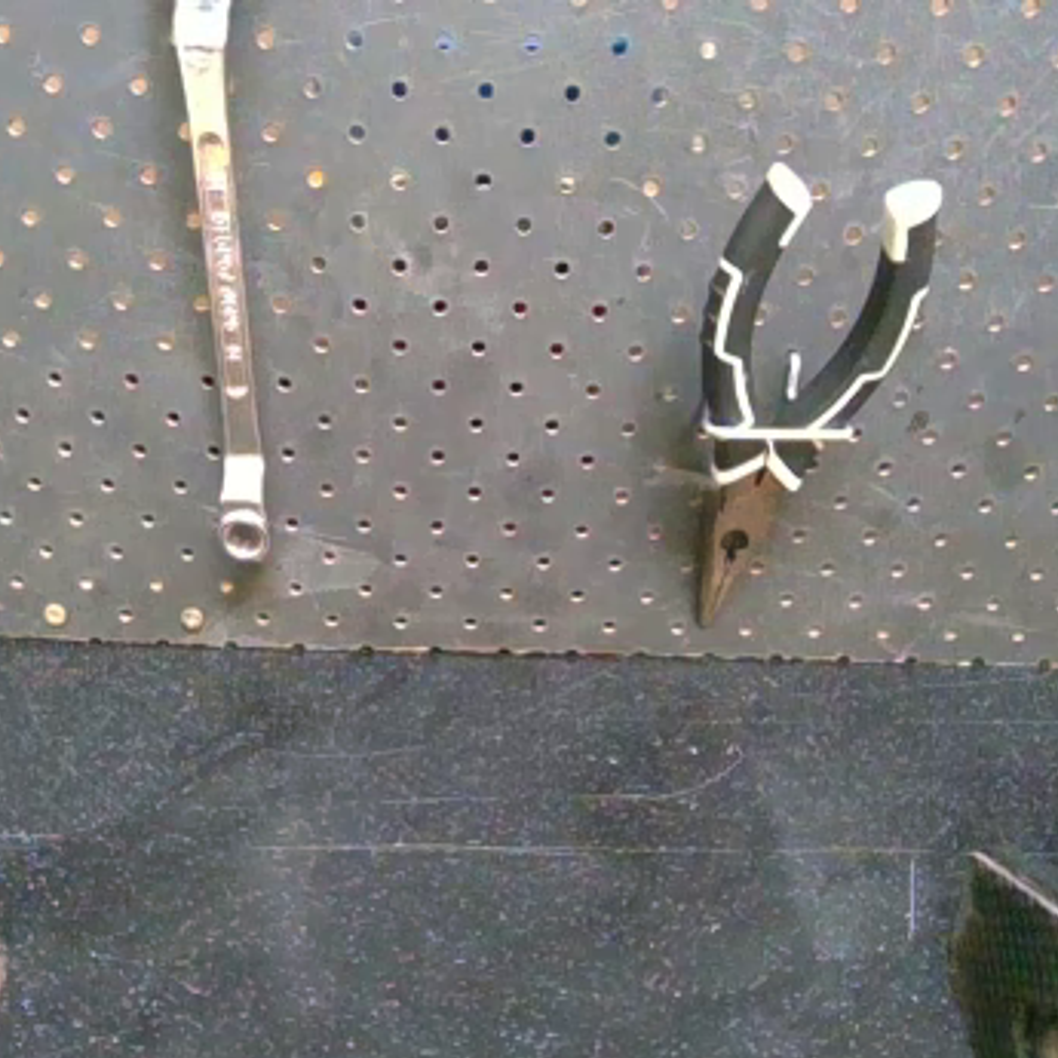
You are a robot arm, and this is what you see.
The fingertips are 14.9 cm off the table.
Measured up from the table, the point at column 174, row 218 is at 15.6 cm.
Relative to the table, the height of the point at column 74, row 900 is 0.0 cm.
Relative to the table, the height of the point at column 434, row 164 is 17.4 cm.
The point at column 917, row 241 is 16.7 cm above the table.
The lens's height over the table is 22.9 cm.
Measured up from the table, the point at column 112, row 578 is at 2.8 cm.
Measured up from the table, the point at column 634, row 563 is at 4.0 cm.
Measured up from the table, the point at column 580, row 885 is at 0.0 cm.
